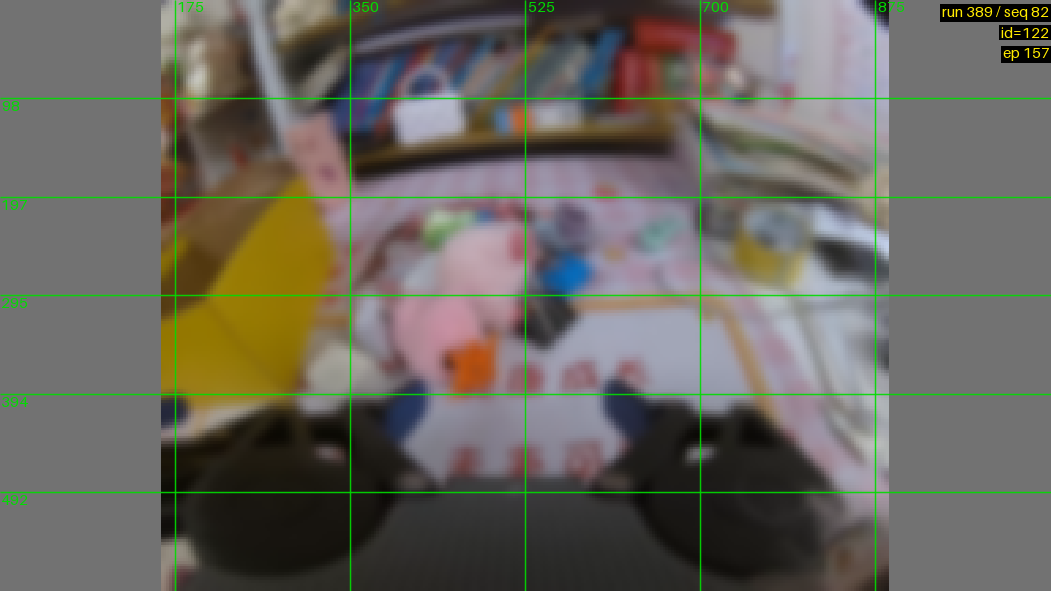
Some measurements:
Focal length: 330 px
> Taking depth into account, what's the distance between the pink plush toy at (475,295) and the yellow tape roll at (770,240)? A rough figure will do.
Approximately 331mm
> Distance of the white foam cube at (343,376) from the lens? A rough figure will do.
Approximately 218mm
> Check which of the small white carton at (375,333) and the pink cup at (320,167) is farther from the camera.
The pink cup
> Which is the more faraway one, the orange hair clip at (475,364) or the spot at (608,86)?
The spot at (608,86)
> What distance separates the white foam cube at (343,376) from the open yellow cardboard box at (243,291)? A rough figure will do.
Approximately 105mm
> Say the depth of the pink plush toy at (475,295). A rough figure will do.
Approximately 237mm
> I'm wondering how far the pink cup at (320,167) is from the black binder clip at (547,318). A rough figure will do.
Approximately 451mm
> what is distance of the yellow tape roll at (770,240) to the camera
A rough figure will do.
Approximately 300mm
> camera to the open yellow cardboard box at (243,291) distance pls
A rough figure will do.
Approximately 198mm
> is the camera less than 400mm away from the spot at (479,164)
No
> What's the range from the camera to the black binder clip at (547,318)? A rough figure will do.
Approximately 255mm
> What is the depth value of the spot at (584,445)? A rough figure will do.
Approximately 195mm
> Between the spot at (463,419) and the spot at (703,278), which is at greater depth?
The spot at (703,278)
